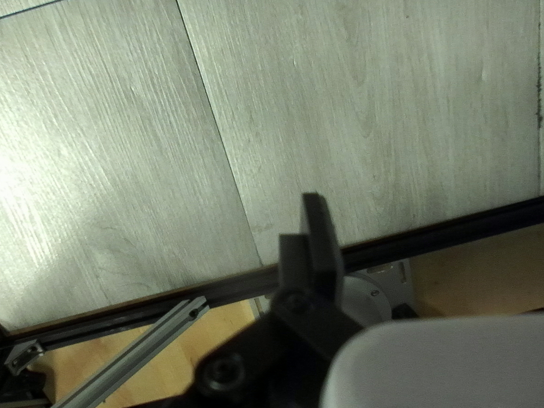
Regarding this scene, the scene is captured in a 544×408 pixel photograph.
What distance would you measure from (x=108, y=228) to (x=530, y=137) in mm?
435

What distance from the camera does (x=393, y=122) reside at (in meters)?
0.46

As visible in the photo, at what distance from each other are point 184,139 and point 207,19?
11.0cm

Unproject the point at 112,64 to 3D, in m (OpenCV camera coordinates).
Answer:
(-0.139, -0.122, 0.418)

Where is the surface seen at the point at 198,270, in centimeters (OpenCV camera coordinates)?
(-8.1, 7.2, 52.0)

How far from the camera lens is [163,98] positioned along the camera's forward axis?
17.09 inches

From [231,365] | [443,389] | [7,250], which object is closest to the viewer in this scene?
[443,389]

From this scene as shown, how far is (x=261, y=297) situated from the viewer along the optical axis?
1.736ft

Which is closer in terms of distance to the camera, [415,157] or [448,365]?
[448,365]

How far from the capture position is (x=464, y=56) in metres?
0.44

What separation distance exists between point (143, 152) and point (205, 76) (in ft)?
0.31

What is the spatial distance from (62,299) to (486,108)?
1.584ft

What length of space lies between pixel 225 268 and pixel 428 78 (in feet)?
0.93

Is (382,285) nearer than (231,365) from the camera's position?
No

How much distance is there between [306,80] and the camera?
43.6cm

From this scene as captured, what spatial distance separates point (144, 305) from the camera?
0.53 meters

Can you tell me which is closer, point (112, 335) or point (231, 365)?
point (231, 365)

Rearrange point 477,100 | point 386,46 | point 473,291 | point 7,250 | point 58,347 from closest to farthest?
point 386,46 → point 477,100 → point 7,250 → point 58,347 → point 473,291

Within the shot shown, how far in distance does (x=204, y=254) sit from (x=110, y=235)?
0.10 metres

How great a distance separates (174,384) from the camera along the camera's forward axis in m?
0.60

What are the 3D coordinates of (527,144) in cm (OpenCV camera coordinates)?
(25.6, -6.0, 48.1)

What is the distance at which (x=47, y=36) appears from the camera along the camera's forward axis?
0.40 m

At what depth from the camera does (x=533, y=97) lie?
45.9cm
